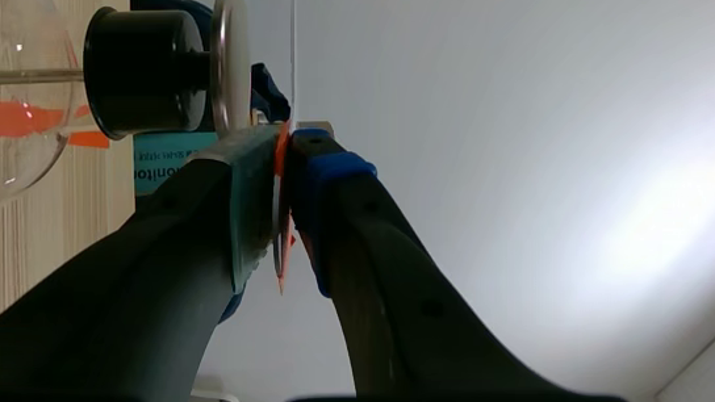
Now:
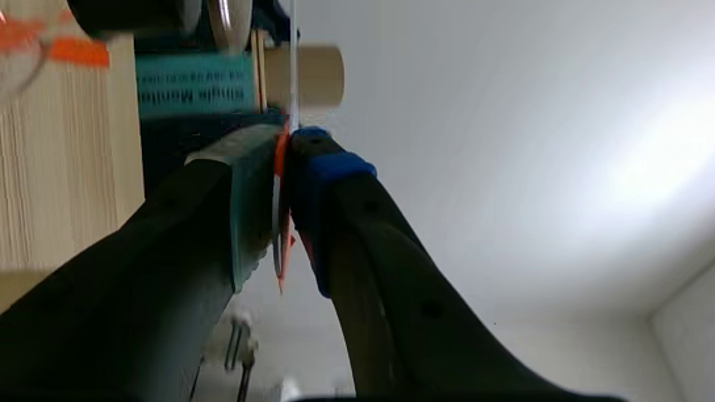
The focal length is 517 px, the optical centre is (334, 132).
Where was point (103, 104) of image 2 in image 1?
[101, 181]
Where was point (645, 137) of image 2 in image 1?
[635, 207]
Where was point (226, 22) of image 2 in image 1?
[228, 123]
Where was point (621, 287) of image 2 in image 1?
[623, 363]
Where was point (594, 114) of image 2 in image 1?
[583, 186]
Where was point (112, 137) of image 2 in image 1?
[108, 214]
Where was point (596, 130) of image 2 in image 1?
[585, 201]
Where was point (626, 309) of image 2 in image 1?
[631, 387]
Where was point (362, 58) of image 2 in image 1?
[353, 132]
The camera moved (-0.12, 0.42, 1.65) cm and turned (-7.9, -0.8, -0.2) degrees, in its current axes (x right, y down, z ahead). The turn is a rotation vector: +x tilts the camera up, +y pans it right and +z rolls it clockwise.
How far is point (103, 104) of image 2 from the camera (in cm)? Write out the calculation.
Same point in image 1: (101, 181)
Lens distortion: small
With the camera's turn undone = (101, 181) rotated by (7.9, 0.8, 0.2) degrees = (110, 109)
Shift in x = 110 - 103 = 7 px, too small to triangulate
Depth by eye: about 40.5 cm
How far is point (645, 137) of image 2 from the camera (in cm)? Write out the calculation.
Same point in image 1: (635, 207)
Lens distortion: small
With the camera's turn undone = (635, 207) rotated by (7.9, 0.8, 0.2) degrees = (641, 137)
Shift in x = 641 - 645 = -4 px, too small to triangulate
Depth by eye: about 134.0 cm
